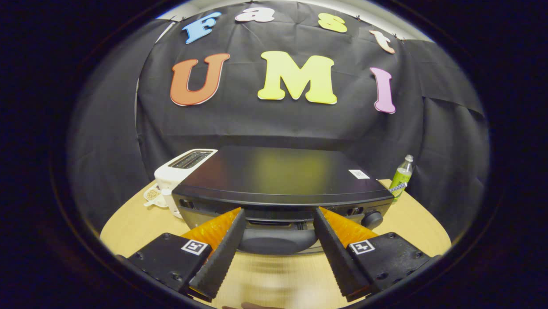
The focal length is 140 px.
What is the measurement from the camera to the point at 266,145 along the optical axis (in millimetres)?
618

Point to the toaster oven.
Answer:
(281, 176)

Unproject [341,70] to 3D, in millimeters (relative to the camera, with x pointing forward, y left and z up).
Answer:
(541, -324, 484)

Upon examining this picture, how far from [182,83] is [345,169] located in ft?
2.61

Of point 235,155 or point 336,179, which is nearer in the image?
point 336,179

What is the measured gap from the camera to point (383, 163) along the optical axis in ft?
2.17

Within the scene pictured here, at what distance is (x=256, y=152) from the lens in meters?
0.34

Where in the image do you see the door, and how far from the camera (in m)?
[277, 240], 0.112 m

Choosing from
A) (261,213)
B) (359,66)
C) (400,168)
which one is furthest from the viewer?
(359,66)

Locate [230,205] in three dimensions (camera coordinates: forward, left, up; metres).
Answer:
(0.156, 0.052, -0.069)

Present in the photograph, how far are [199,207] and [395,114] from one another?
37.39 inches

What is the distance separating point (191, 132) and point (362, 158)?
862mm

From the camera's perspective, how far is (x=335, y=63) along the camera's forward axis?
536 millimetres

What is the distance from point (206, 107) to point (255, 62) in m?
0.33

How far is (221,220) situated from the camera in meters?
0.11

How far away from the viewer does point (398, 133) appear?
0.61m

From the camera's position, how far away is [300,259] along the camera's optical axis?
216mm

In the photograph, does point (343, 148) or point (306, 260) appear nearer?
point (306, 260)

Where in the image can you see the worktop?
(417, 216)

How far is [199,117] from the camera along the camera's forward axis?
58.4 centimetres
